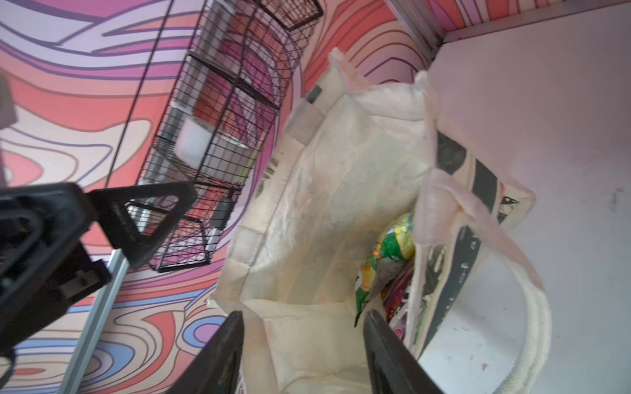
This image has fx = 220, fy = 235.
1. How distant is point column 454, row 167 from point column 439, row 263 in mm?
roughly 73 millimetres
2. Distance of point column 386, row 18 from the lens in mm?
roughly 447 millimetres
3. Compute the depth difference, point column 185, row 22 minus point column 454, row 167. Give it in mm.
roughly 163 millimetres
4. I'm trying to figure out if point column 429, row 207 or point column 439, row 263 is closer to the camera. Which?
point column 429, row 207
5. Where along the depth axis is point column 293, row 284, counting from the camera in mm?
roughly 300 millimetres
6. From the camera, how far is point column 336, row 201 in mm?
roughly 302 millimetres
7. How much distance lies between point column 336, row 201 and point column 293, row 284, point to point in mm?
roughly 120 millimetres
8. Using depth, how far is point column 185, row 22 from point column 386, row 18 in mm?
roughly 376 millimetres
